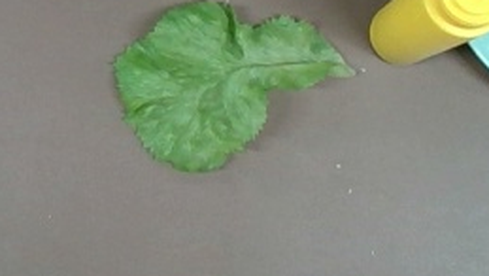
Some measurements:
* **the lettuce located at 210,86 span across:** 6 inches.
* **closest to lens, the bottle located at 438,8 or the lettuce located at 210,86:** The bottle.
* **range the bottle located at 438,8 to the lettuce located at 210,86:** 7 inches.
